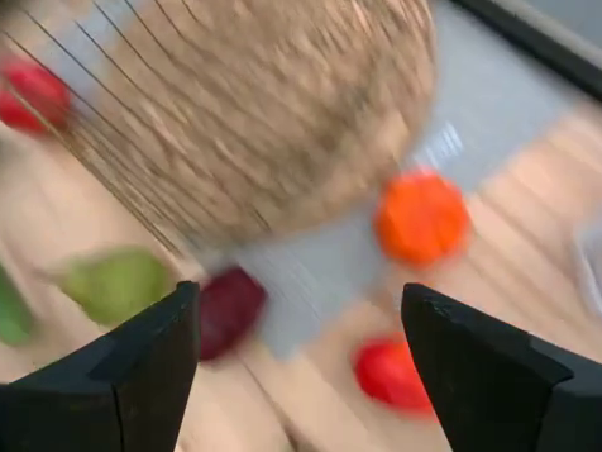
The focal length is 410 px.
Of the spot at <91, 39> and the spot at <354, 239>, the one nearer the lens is the spot at <354, 239>.
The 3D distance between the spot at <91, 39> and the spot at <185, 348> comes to 54 centimetres.
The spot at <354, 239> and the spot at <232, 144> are 16 centimetres apart.
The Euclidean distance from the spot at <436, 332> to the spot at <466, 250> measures 30 centimetres.
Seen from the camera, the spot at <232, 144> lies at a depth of 41 centimetres.
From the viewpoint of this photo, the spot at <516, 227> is 37 centimetres away.
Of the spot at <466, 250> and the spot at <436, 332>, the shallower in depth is the spot at <436, 332>.
